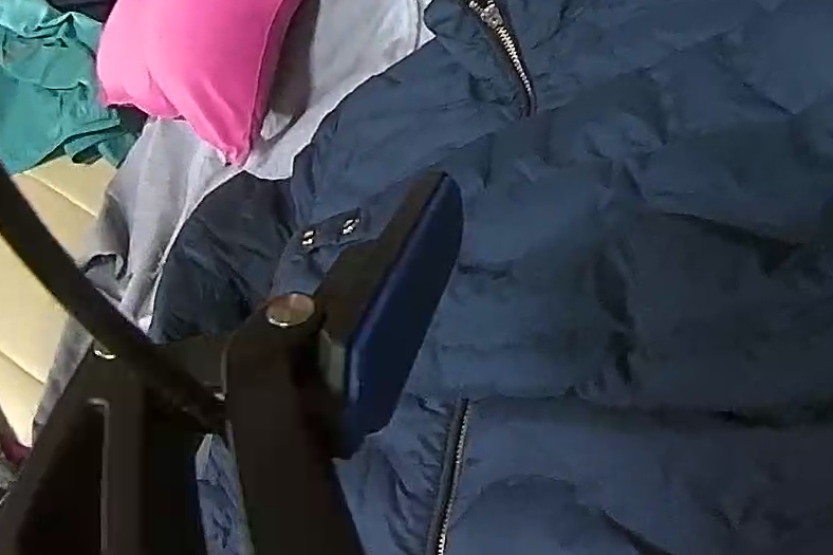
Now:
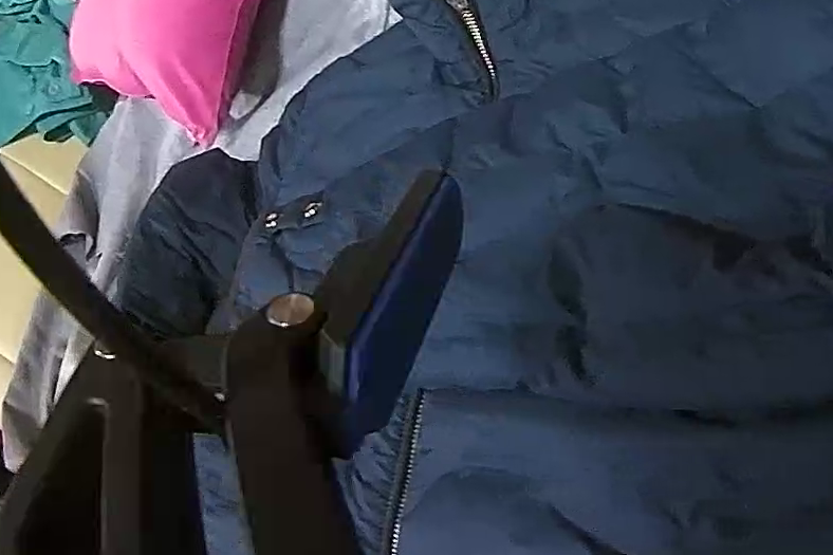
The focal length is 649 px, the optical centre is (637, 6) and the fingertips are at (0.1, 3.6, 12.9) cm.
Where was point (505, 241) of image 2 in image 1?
[546, 250]
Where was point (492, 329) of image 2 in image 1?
[540, 337]
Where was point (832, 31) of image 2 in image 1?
out of view
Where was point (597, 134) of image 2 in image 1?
[638, 145]
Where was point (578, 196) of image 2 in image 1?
[619, 204]
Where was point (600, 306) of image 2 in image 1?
[647, 312]
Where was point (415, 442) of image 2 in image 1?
[461, 451]
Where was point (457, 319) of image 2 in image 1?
[504, 328]
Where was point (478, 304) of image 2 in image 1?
[525, 313]
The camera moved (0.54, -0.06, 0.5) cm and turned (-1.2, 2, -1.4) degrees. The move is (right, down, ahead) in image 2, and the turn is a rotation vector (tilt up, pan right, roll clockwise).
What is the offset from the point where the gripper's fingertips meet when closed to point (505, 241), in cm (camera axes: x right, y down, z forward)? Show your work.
Match in image 1: (546, 250)
Lens distortion: too large to triangulate
Depth by eye ≈ 23.1 cm
Right of the camera ≈ -5.0 cm
Down from the camera ≈ 8.9 cm
From the fingertips = (right, down, depth) − fingertips = (-5.0, 8.9, 23.1) − (0.1, 3.6, 12.9) = (-5.1, 5.3, 10.2) cm
Would closing now pinch that exact spot? no
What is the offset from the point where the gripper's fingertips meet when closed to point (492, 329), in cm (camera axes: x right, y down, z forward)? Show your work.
Match in image 1: (540, 337)
Lens distortion: too large to triangulate
Depth by eye ≈ 20.6 cm
Right of the camera ≈ -5.2 cm
Down from the camera ≈ 11.4 cm
From the fingertips = (right, down, depth) − fingertips = (-5.2, 11.4, 20.6) − (0.1, 3.6, 12.9) = (-5.3, 7.8, 7.7) cm
Would closing now pinch that exact spot? no
